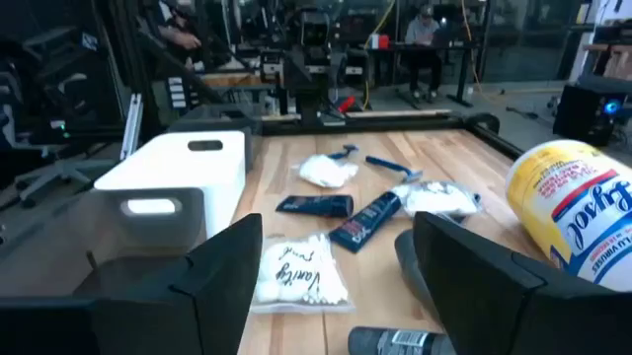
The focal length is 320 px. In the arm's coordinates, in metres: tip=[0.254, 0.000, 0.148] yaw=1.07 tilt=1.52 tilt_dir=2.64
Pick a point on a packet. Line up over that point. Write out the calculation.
Packet: pixel (295, 271)
Going straight down, the gripper lands: below the image
Gap right in the image ≈ -0.037 m
Gap up in the image ≈ 0.138 m
Image right, in the arm's axes = (cos(yaw), sin(yaw)) = (cos(1.07), sin(1.07)) = (0.480, 0.877)
Image up, in the arm's axes = (-sin(yaw), cos(yaw)) = (-0.877, 0.480)
Move = gap right × image right + gap up × image up = -0.037 × (0.480, 0.877) + 0.138 × (-0.877, 0.480) = (-0.139, 0.034) m
Goal = tip + move = (0.254, 0.000) + (-0.139, 0.034) = (0.115, 0.034) m
Length of the move = √((-0.139)² + 0.034²) = 0.143 m
Lined up before the move (within 0.02 m)? 0.143 ≥ 0.02, so no
